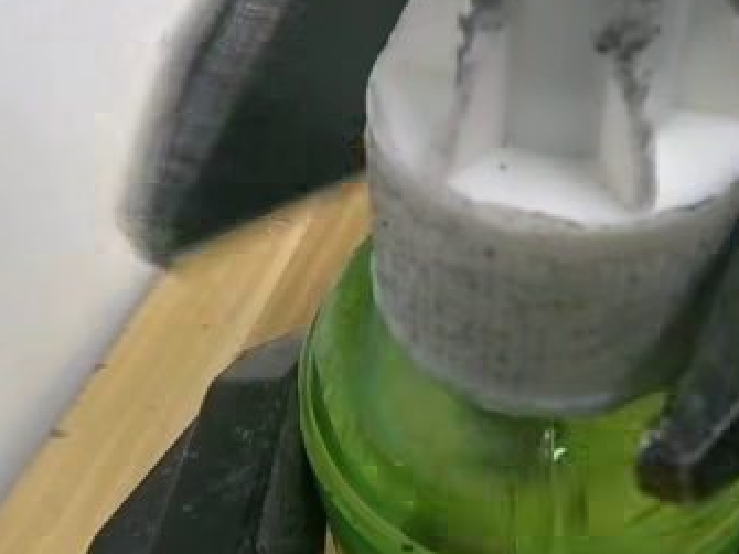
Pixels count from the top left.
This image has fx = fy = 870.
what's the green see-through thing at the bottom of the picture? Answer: it looks like a green bottle or similar container.
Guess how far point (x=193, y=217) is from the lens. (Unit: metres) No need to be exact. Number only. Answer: 0.07
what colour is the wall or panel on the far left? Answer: it's a pale greyish white.
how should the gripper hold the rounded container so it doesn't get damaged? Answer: gently, around its sides, keeping it upright
